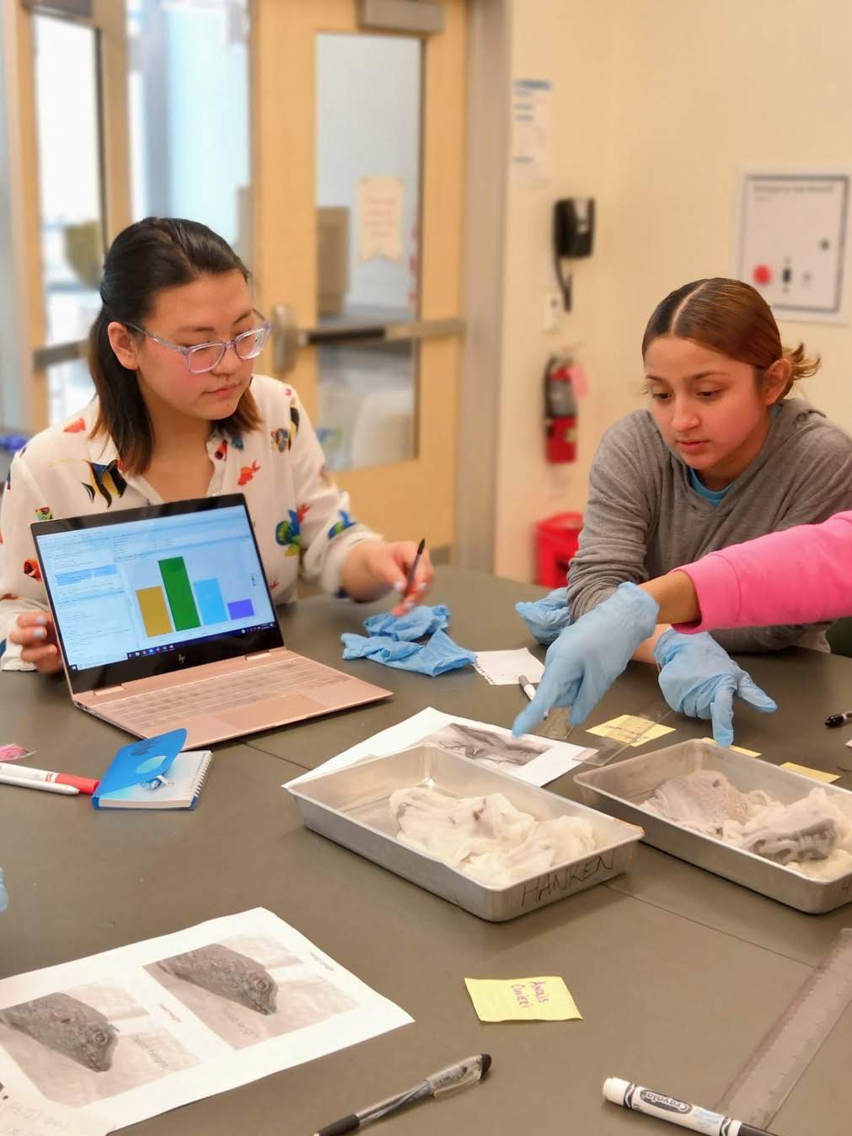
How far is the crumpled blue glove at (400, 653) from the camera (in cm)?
185.7
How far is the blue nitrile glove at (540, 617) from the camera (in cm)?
198.1
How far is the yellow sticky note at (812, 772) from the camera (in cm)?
152.4
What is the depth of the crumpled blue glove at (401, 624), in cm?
196.7
